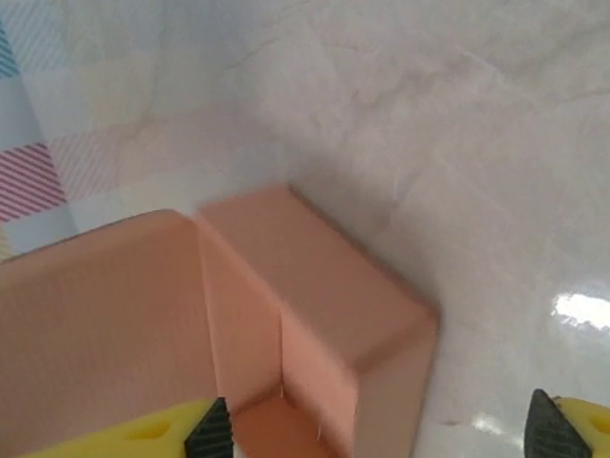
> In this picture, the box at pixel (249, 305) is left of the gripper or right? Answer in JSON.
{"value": "left"}
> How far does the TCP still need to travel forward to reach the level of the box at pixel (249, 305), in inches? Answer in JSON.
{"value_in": 6.4}
